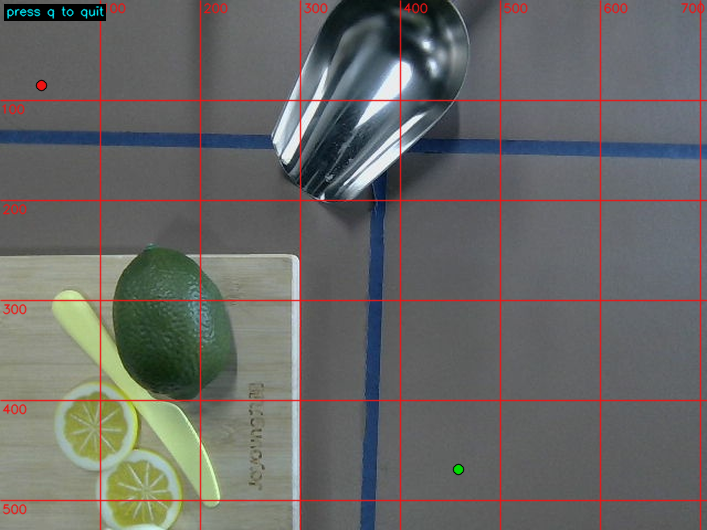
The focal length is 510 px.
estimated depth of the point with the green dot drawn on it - 13.8 inches
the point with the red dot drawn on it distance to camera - 14.6 inches
